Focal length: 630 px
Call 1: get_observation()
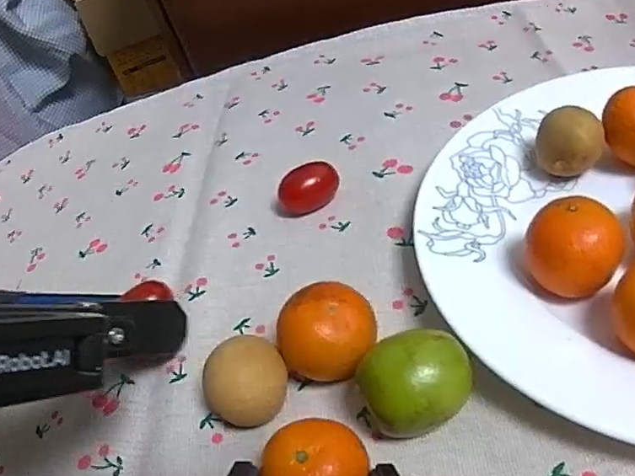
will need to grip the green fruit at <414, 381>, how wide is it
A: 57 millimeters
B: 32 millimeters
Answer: B: 32 millimeters
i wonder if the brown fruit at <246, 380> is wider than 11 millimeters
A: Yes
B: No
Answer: A: Yes
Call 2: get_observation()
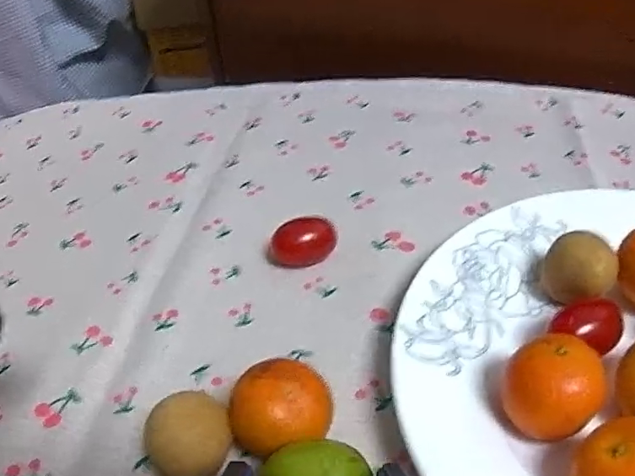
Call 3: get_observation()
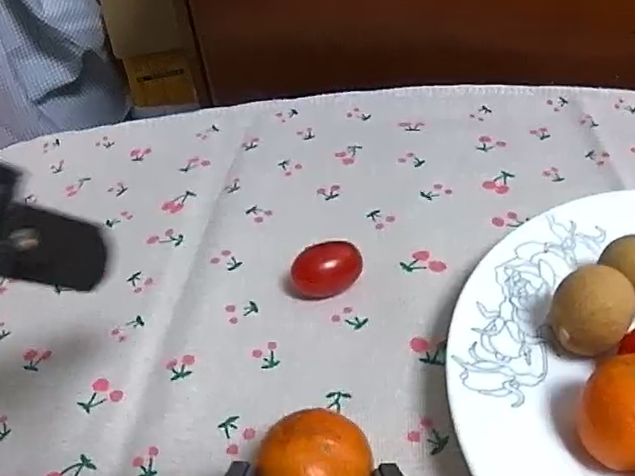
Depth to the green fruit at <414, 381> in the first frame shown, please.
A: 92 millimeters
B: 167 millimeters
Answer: B: 167 millimeters
